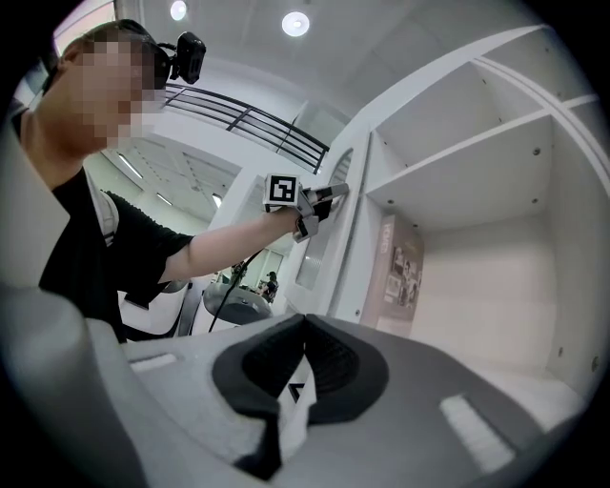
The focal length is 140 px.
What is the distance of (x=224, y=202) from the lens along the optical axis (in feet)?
5.009

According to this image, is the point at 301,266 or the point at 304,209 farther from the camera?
the point at 301,266

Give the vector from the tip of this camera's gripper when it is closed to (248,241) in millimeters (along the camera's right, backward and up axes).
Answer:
(-119, -195, 56)

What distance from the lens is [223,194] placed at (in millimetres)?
3073

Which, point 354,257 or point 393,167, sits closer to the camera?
point 354,257

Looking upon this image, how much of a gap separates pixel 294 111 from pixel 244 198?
104.33 inches

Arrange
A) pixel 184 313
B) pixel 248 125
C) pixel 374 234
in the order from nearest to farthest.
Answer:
pixel 374 234 → pixel 184 313 → pixel 248 125

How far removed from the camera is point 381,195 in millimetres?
315

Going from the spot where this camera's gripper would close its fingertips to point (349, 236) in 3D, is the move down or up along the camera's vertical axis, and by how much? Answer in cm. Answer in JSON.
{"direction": "up", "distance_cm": 6.7}

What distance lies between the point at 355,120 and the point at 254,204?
91.98 inches

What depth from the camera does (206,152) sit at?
150.7 centimetres

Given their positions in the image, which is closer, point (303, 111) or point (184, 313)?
point (184, 313)

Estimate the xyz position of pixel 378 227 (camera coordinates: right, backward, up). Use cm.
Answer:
(18.4, -33.9, 4.0)

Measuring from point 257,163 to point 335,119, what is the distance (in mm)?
2692

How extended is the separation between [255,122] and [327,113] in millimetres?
1939

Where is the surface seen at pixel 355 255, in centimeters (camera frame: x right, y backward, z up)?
(10.9, -30.1, -2.8)

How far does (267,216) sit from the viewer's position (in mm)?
316

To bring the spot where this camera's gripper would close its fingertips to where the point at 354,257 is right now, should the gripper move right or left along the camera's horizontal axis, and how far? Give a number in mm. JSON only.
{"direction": "right", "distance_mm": 110}

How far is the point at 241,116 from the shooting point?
1828mm

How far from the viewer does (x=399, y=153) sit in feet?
1.478

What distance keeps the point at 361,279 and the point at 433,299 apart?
219 mm

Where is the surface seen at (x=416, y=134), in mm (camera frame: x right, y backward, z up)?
(386, -358, 380)

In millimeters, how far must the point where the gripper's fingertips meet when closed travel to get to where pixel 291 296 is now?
372

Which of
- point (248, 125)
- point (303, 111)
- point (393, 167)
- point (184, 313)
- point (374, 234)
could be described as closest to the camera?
point (374, 234)

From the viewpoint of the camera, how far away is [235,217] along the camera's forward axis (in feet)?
5.234

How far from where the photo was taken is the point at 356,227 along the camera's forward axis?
12.39 inches

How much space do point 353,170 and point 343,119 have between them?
378.7 centimetres
